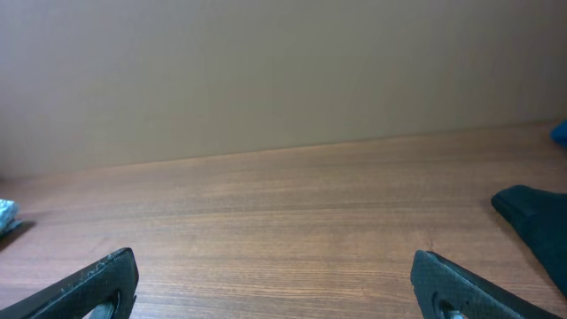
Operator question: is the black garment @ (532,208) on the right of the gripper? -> Yes.
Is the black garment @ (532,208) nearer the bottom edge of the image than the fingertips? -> No.
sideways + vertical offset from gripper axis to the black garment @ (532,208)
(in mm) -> 271 millimeters right, 106 millimeters down.
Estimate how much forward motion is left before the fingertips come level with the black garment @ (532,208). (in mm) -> 187 millimeters.
